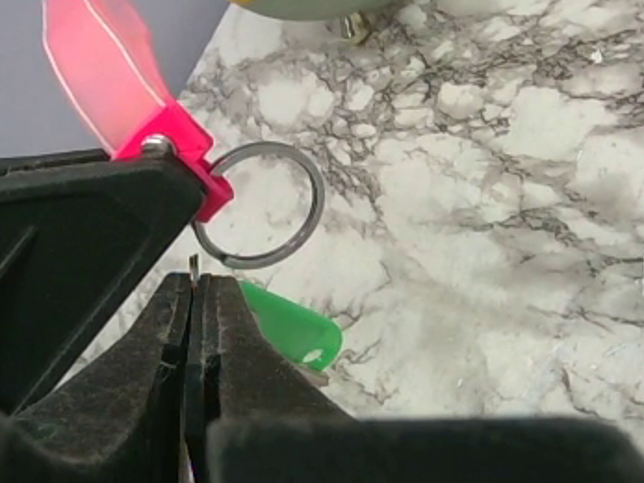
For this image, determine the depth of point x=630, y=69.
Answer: about 0.37m
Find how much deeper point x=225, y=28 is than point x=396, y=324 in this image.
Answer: about 0.33m
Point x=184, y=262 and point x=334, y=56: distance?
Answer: about 0.20m
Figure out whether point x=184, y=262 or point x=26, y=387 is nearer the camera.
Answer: point x=26, y=387
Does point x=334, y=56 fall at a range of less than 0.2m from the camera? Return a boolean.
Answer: false
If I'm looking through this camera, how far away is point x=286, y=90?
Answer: about 0.60m
